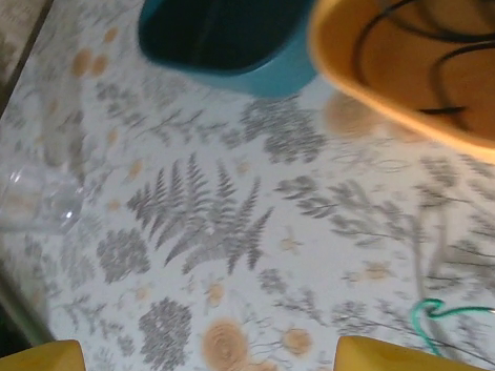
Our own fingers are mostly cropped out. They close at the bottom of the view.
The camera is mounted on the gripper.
Given the orange bin at (478, 94) and the teal bin at (224, 18), the closer one to the gripper is the orange bin.
